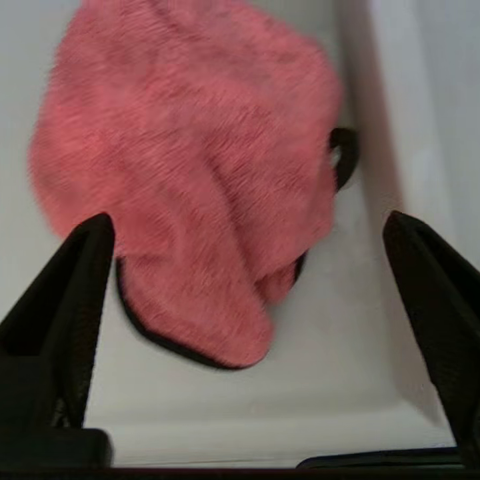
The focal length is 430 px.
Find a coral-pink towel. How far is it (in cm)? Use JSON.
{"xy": [187, 117], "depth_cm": 15.2}
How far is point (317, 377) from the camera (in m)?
0.214
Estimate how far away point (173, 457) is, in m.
0.227
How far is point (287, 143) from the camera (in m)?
0.164
